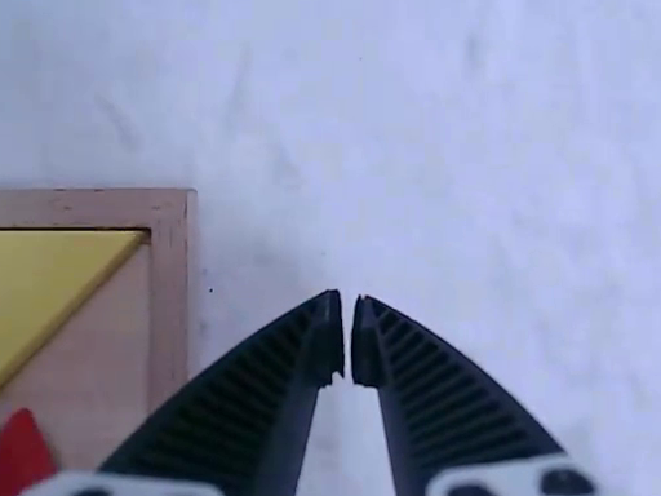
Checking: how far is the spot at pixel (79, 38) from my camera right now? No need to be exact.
The camera is separated from the spot at pixel (79, 38) by 16 cm.
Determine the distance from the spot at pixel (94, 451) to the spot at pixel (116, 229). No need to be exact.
Between the spot at pixel (94, 451) and the spot at pixel (116, 229), the distance is 6 cm.
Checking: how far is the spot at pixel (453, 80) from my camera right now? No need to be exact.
Seen from the camera, the spot at pixel (453, 80) lies at a depth of 15 cm.
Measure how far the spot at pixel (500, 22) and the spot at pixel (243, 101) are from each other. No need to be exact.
The spot at pixel (243, 101) lies at a distance from the spot at pixel (500, 22) of about 7 cm.
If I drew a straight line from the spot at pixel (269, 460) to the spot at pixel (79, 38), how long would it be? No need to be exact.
A straight line from the spot at pixel (269, 460) to the spot at pixel (79, 38) would be 13 cm long.
